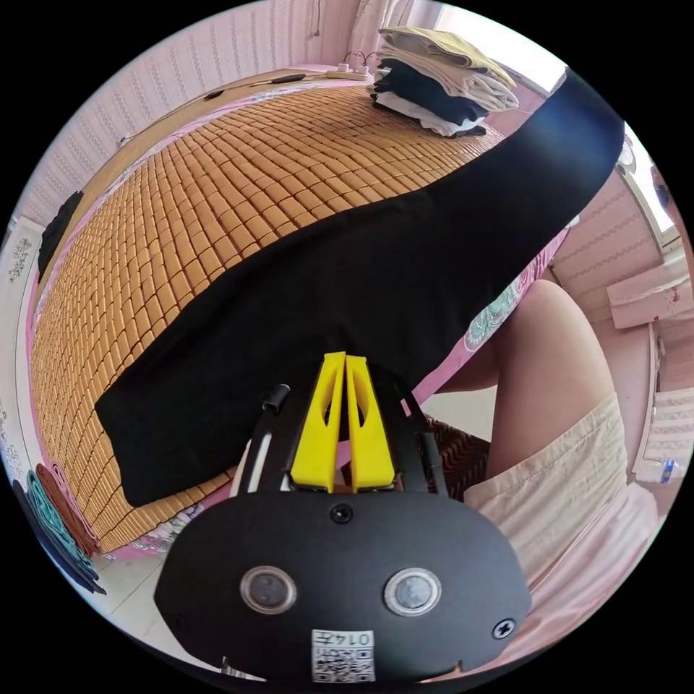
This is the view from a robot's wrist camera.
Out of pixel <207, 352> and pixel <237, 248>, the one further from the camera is pixel <237, 248>.
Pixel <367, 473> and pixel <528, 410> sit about 306 mm from each other.
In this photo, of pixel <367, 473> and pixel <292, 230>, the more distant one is pixel <292, 230>.
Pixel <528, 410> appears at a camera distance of 223 mm.
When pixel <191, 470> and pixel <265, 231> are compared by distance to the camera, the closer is pixel <191, 470>.
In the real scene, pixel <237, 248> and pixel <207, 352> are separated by 152 mm, point to point.
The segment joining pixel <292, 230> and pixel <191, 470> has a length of 339 mm.
